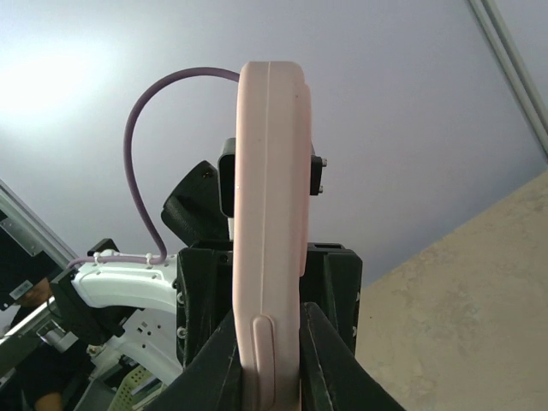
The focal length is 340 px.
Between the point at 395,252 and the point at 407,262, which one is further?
the point at 395,252

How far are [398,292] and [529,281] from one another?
22.8cm

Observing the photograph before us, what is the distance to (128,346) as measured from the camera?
468mm

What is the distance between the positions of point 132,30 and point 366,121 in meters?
0.502

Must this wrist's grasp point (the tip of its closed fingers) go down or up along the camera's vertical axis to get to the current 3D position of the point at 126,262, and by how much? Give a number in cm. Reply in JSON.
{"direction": "down", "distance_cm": 3.9}

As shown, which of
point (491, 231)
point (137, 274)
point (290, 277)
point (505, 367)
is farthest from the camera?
point (491, 231)

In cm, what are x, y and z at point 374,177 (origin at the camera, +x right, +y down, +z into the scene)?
(22.2, -5.8, 74.1)

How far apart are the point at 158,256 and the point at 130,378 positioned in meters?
0.830

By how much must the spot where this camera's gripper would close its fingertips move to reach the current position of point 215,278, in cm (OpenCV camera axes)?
(-3.2, 0.6, 8.1)

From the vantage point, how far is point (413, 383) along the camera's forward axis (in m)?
0.502

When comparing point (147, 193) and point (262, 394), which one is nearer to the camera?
point (262, 394)

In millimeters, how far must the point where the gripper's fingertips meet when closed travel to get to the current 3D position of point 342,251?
113

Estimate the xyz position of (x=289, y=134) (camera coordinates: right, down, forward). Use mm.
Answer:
(3, -13, 61)

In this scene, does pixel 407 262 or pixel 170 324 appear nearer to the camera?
pixel 170 324

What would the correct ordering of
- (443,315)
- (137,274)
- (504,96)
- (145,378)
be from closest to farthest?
1. (137,274)
2. (443,315)
3. (504,96)
4. (145,378)

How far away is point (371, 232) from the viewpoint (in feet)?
2.553

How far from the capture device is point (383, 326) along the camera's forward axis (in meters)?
0.633

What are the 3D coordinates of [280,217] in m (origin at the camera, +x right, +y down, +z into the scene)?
(0.001, 0.003, 0.061)

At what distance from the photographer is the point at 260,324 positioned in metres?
0.061

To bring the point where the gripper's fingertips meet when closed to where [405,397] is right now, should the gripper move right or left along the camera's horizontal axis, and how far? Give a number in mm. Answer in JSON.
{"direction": "right", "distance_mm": 194}

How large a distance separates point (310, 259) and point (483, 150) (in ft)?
2.294

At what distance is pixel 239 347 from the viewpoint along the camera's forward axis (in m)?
0.064

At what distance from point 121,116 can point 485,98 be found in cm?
76.1

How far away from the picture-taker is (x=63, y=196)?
74.8 centimetres

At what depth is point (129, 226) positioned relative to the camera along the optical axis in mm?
773

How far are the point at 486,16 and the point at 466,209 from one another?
0.392 metres

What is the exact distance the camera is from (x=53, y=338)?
2.766 feet
